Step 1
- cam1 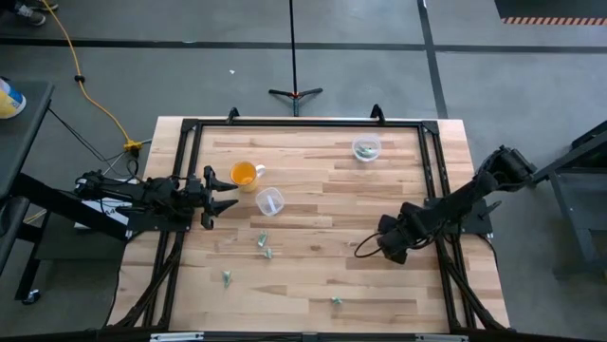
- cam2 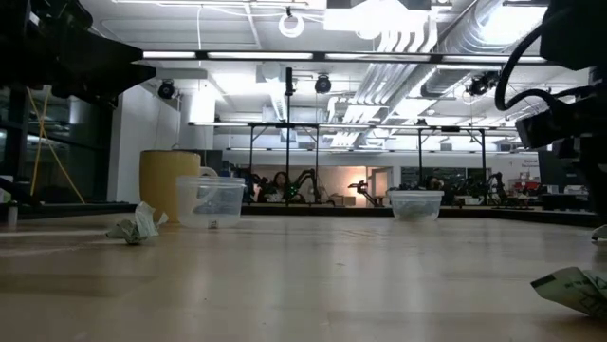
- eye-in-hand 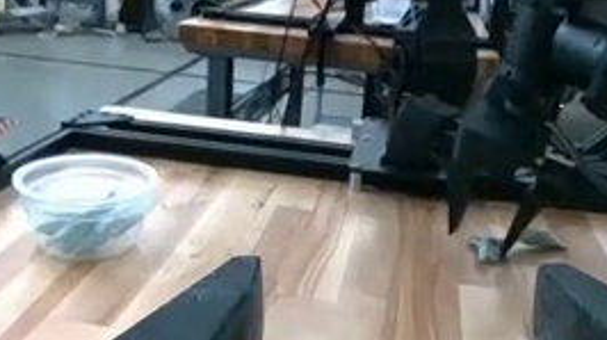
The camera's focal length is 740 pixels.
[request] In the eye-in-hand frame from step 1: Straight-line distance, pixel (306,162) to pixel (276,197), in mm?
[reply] The actual distance between pixel (306,162) and pixel (276,197) is close to 86 millimeters.
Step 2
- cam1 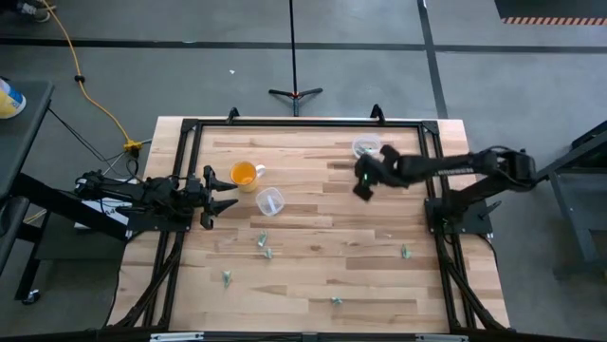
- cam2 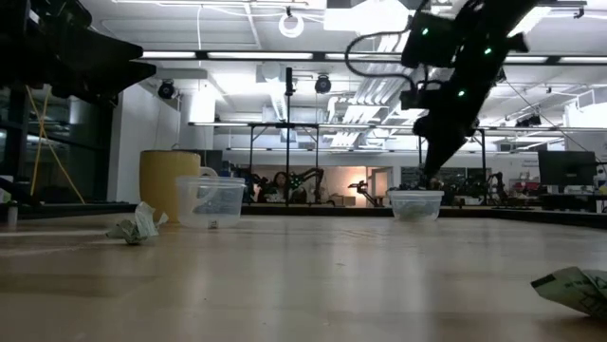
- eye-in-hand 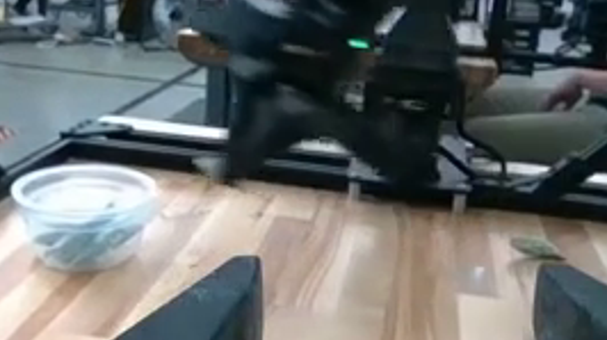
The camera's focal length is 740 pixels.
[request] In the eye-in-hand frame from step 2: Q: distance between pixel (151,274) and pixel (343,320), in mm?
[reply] As the crow flies, pixel (151,274) to pixel (343,320) is 155 millimeters.
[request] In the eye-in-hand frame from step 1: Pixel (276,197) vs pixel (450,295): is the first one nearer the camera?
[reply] No.
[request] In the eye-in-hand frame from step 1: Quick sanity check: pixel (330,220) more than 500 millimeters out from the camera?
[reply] Yes.
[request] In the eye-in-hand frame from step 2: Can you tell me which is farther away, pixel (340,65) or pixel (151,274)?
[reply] Comparing pixel (340,65) with pixel (151,274), the object at greater depth is pixel (151,274).
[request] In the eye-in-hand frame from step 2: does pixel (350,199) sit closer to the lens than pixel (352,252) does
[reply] No.
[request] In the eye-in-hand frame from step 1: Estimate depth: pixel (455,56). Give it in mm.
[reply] The z-distance from the camera to pixel (455,56) is 712 millimeters.
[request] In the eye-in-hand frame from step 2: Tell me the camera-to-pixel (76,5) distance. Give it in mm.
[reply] Along the camera's viewing axis, pixel (76,5) is 5181 millimeters out.
